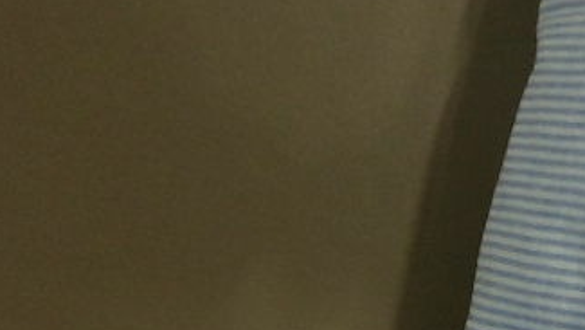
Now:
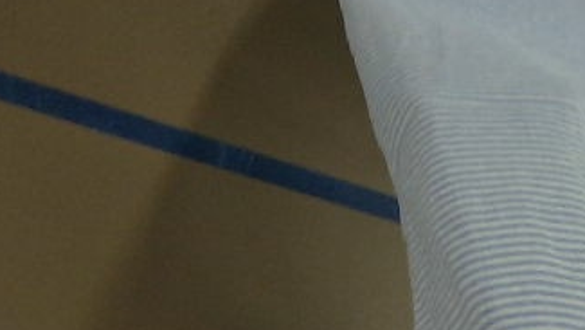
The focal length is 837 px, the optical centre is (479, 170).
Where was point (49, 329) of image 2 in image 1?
out of view
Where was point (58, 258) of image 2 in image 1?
out of view
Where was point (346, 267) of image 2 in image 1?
out of view
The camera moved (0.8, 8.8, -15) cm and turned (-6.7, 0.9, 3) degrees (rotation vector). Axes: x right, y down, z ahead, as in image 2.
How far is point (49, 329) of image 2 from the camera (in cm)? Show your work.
Same point in image 1: out of view, so can't triangulate
Estimated depth ≈ 31.0 cm
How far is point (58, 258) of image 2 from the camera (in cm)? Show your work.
Same point in image 1: out of view, so can't triangulate
Estimated depth ≈ 30.7 cm
